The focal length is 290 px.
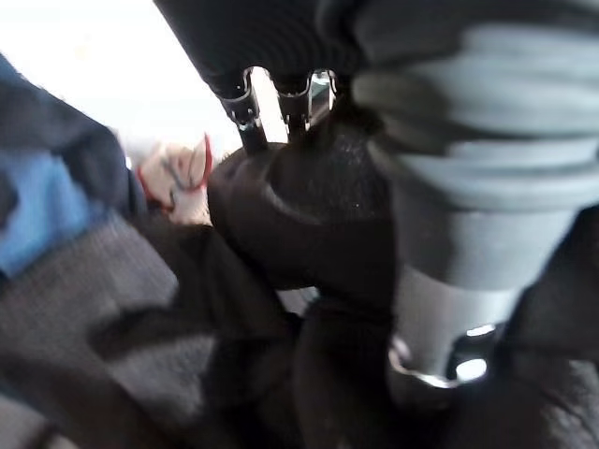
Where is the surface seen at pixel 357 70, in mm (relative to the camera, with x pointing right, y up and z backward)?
(12, 39, -67)

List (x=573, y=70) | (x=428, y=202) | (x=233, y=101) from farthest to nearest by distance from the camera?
(x=233, y=101) > (x=428, y=202) > (x=573, y=70)

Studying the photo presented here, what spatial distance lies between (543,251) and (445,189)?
0.095 feet

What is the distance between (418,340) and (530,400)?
1.15 inches

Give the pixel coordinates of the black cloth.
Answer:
(309,205)

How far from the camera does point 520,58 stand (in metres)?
0.05

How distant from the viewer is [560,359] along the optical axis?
0.234ft

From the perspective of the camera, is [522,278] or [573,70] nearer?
[573,70]

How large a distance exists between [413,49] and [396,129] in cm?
1.6

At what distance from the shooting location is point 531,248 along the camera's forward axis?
0.211ft

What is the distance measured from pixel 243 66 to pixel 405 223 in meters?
0.06

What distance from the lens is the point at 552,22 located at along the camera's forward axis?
4.2cm

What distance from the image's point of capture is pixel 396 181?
0.07m

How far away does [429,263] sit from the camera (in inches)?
2.94

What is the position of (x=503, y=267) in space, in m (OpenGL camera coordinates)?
(0.045, -0.006, -0.067)

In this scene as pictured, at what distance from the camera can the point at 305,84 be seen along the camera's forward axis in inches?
5.06

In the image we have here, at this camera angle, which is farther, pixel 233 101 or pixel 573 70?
pixel 233 101

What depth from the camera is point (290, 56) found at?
0.07 metres
